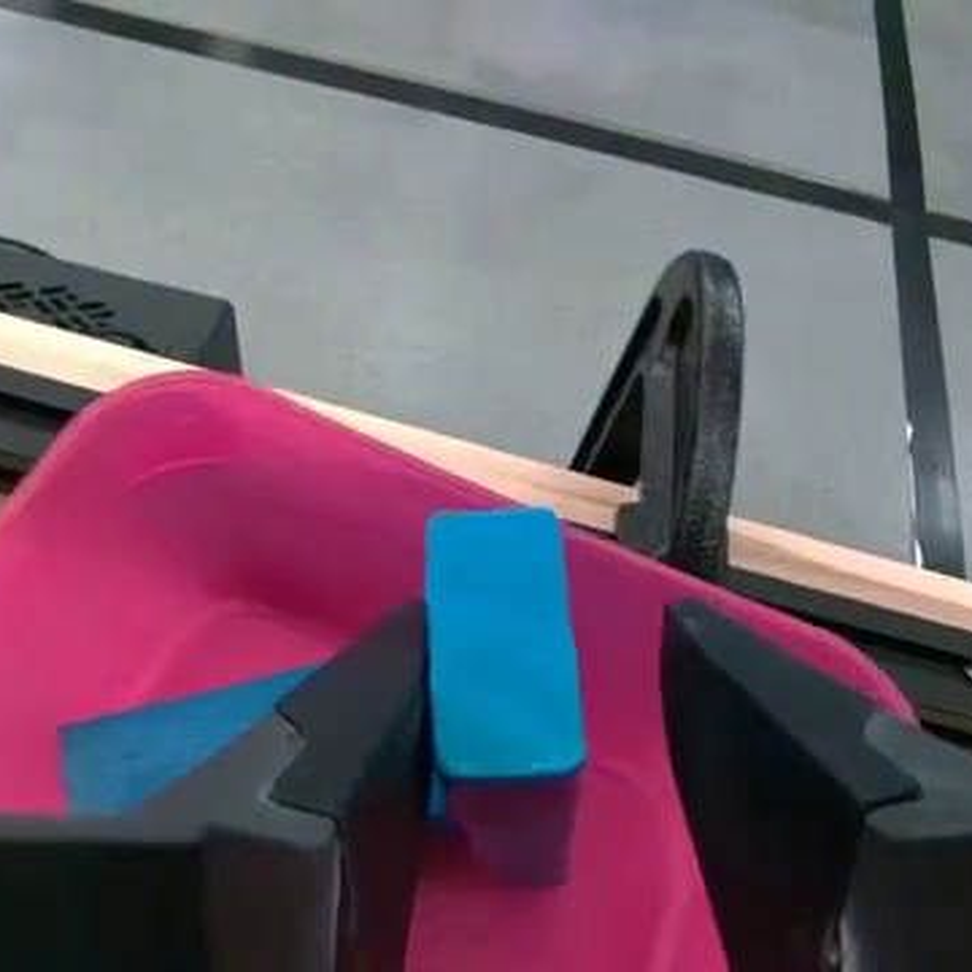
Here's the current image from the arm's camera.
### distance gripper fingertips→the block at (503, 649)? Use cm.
1.8 centimeters

